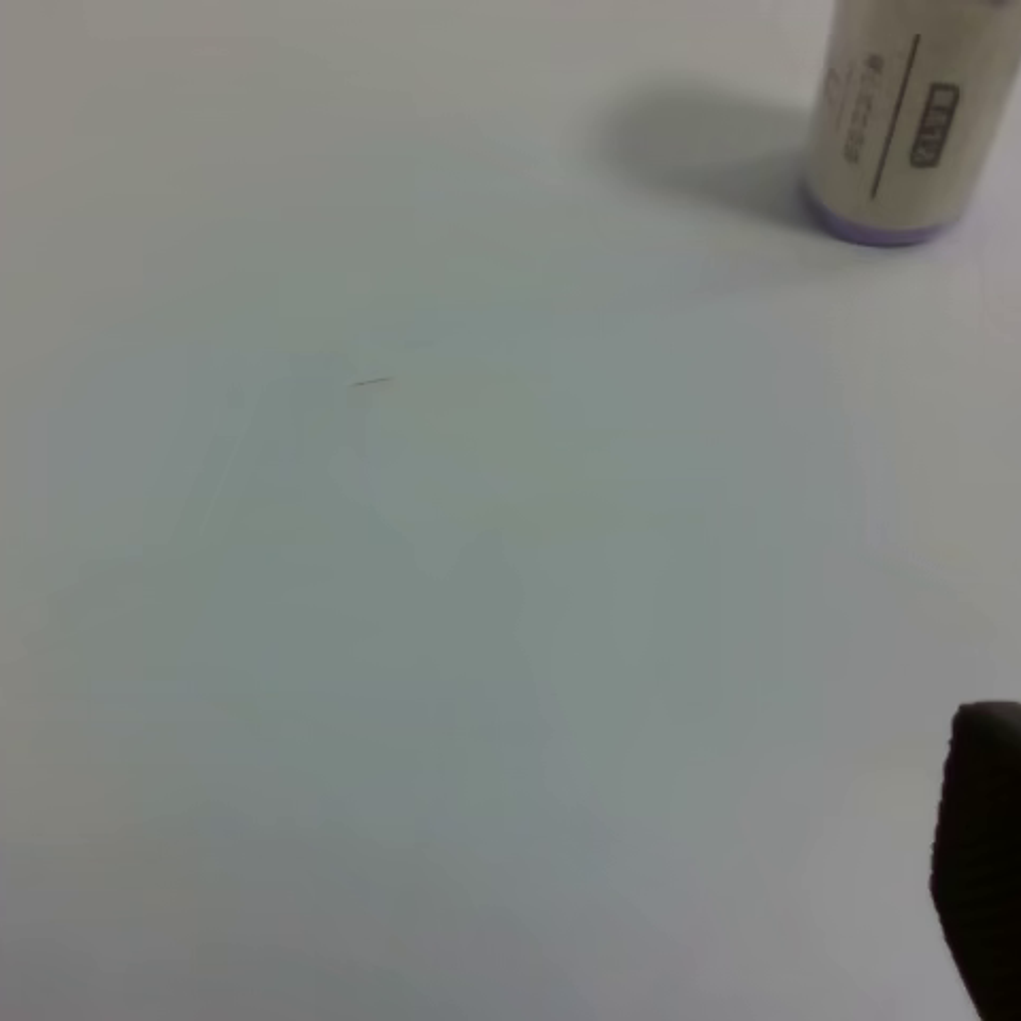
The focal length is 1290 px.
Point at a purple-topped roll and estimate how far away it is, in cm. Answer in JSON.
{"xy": [900, 128], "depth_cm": 44.2}
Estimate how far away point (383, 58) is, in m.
0.56
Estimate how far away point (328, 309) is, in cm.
48.1
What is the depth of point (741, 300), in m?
0.47
